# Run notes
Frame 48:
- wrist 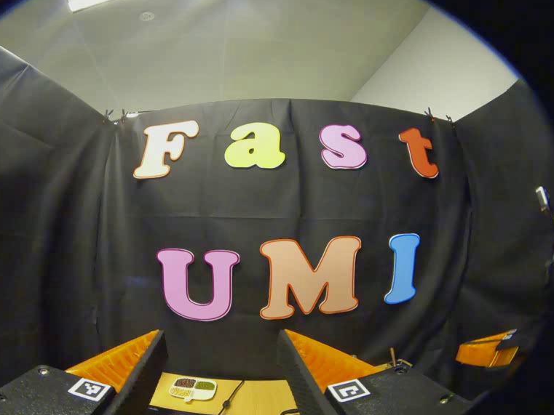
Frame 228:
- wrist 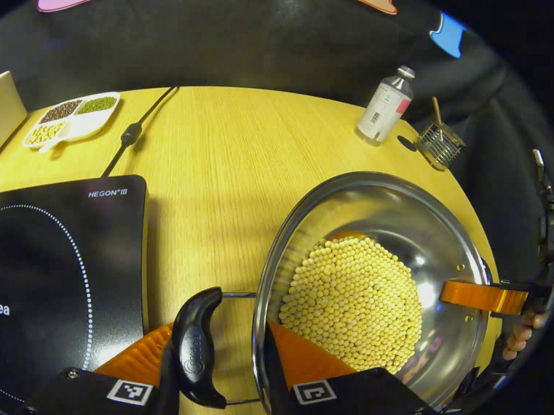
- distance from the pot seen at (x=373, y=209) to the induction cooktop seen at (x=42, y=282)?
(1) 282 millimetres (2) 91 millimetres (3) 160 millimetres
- 1
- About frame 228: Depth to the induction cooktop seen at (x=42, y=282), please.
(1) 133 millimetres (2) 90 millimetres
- 2
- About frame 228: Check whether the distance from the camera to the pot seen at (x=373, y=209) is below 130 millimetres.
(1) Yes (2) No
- 2
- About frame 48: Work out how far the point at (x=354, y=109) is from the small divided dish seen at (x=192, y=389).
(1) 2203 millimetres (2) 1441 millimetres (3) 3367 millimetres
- 2
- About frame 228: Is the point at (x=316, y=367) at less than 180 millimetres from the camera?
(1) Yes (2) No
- 1
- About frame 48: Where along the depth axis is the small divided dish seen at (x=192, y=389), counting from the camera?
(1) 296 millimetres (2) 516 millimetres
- 2
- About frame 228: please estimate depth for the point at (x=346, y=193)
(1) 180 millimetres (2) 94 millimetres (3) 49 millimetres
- 1
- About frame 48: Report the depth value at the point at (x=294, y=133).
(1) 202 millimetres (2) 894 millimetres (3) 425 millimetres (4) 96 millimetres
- 2
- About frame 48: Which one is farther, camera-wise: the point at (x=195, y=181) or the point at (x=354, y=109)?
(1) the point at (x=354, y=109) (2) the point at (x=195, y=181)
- 1
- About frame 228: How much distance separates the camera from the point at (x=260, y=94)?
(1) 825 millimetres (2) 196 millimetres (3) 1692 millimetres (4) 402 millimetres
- 4
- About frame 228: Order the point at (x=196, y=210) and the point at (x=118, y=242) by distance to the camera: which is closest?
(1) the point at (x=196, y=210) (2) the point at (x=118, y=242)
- 2
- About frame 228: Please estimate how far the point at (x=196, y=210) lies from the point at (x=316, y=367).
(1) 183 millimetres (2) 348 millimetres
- 1
